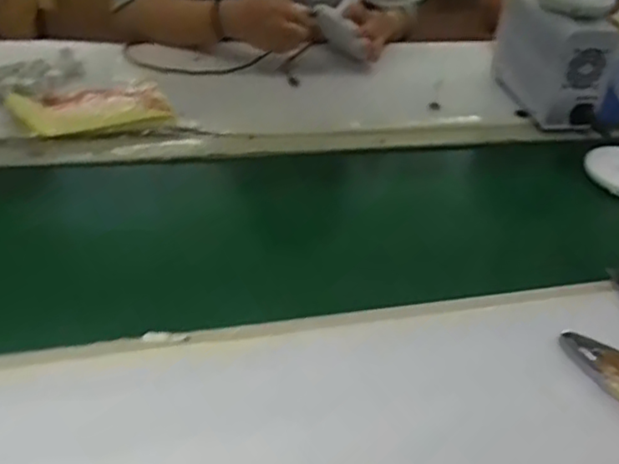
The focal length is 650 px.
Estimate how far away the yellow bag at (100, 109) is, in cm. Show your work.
Endpoints: (10, 115), (172, 108)
Real size ≈ 20.6 cm
Size in the image = sqrt((172 - 10)^2 + (115 - 108)^2) = 162 px
Depth = focal length * real size / size in the image = 650 * 20.6 / 162 = 82.7 cm
